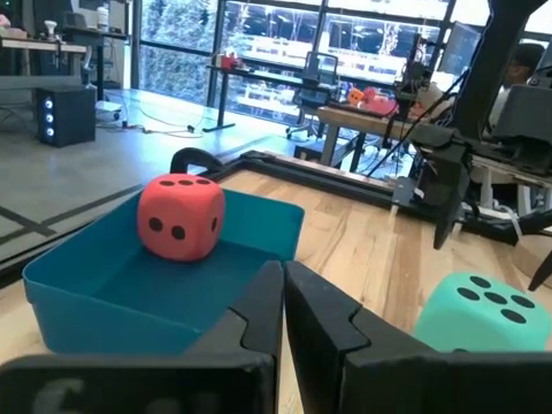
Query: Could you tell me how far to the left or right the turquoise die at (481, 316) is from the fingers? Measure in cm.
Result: 16.2 to the right
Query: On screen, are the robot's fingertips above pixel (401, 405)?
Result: yes
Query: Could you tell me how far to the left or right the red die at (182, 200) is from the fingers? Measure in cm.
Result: 8.4 to the left
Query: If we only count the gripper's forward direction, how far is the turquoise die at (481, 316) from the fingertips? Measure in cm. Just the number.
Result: 13.8
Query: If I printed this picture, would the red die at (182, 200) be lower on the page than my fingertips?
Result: no
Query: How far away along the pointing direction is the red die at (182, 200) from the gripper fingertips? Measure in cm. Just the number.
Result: 27.5
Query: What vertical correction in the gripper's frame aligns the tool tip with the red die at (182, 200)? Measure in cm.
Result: 6.9 down
